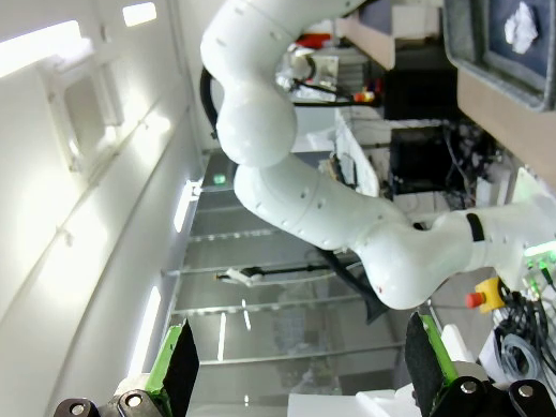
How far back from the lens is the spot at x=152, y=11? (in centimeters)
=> Approximately 408.6 centimeters.
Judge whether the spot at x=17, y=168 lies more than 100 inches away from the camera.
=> No
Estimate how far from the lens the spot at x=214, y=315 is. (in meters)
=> It's 3.467 meters away.
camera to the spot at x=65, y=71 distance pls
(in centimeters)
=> About 228.4 centimeters from the camera.
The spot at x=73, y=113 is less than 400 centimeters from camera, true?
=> Yes
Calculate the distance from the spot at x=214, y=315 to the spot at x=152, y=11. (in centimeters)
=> Around 348.9 centimeters, point to point.
